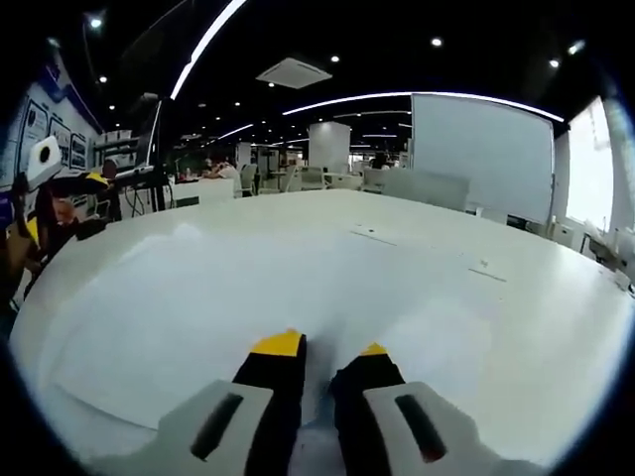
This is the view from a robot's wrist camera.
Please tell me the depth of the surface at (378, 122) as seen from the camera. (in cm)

462.8 cm

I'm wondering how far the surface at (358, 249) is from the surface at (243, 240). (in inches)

6.5 in

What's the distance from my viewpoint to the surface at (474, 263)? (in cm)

24.2 cm

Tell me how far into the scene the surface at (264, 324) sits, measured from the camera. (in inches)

5.3 in

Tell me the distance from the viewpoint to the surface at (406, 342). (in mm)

119 mm

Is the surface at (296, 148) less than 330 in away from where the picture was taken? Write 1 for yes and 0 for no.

1

